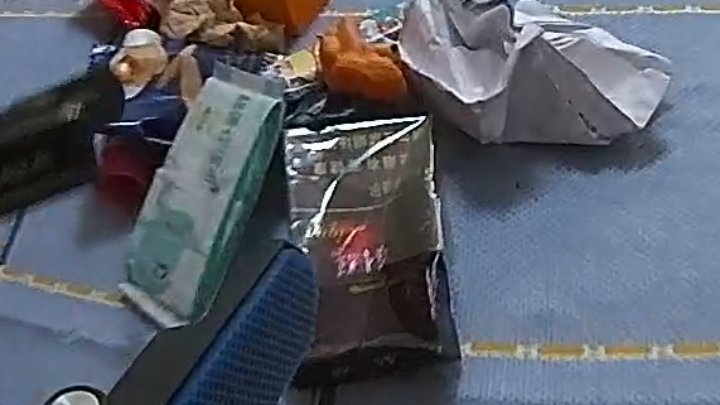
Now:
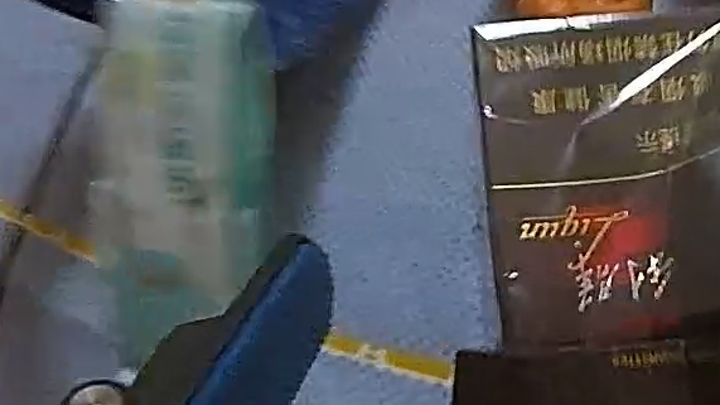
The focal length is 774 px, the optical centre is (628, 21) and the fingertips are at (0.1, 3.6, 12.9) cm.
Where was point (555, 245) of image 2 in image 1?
[324, 244]
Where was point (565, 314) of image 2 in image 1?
[330, 276]
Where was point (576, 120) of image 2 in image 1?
[335, 177]
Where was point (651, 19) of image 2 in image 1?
[382, 124]
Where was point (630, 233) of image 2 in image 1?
[364, 237]
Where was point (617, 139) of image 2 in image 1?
[357, 187]
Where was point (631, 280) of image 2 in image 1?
[365, 261]
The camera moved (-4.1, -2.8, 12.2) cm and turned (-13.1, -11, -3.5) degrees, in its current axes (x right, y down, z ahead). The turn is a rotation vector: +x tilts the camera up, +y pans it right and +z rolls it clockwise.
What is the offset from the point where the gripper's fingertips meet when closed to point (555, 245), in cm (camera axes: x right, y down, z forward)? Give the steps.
Match in image 1: (324, 244)
Lens distortion: too large to triangulate
Depth by eye ~ 12.3 cm
Right of the camera = (x - centre x) * depth / focal length = (555 - 628) * 12.3 / 774 = -1.2 cm
Down from the camera = (y - centre y) * depth / focal length = (245 - 21) * 12.3 / 774 = 3.6 cm
Offset = (right, down, depth) - fingertips = (-1.2, 3.6, 12.3) - (0.1, 3.6, 12.9) = (-1.3, 0.0, -0.6) cm
Would closing now pinch that exact spot? yes
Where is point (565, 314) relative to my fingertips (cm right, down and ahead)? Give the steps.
Match in image 1: (330, 276)
Lens distortion: too large to triangulate
Depth by eye ~ 11.7 cm
Right of the camera ~ -1.0 cm
Down from the camera ~ 4.7 cm
Offset = (right, down, depth) - fingertips = (-1.0, 4.7, 11.7) - (0.1, 3.6, 12.9) = (-1.1, 1.1, -1.2) cm
Would closing now pinch that exact spot? yes
